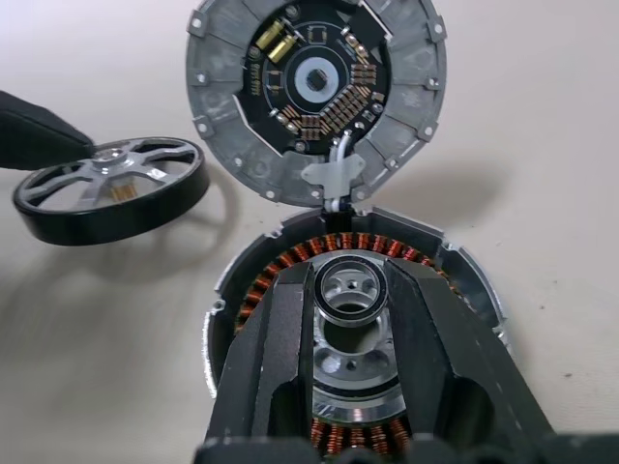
(1) Range to the spot at pixel [388, 87]?
Solution: 0.141 m
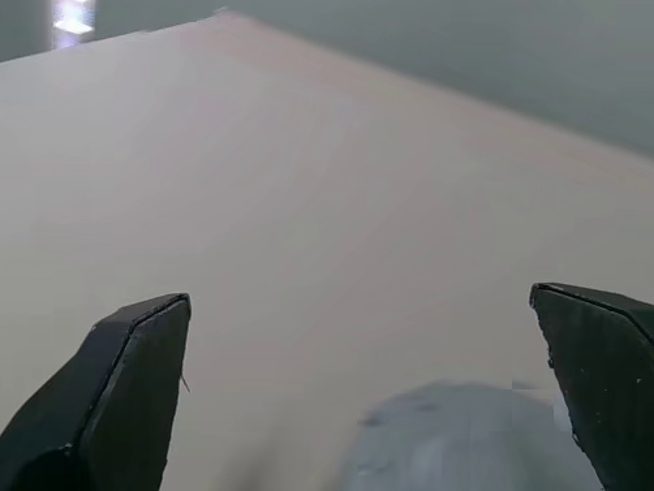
(2) Range to the spot at pixel [556, 324]?
Solution: 0.098 m
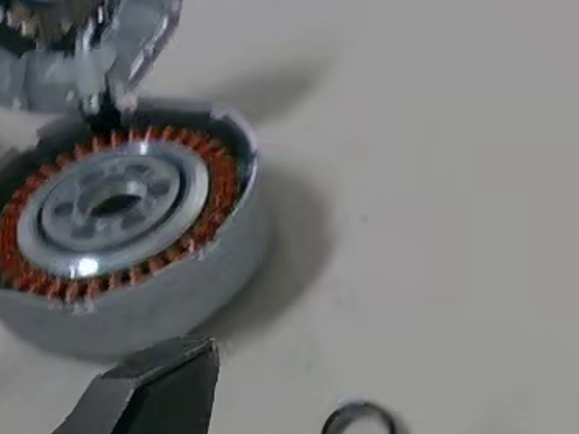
(3) Range to the spot at pixel [230, 278]?
Solution: 0.190 m
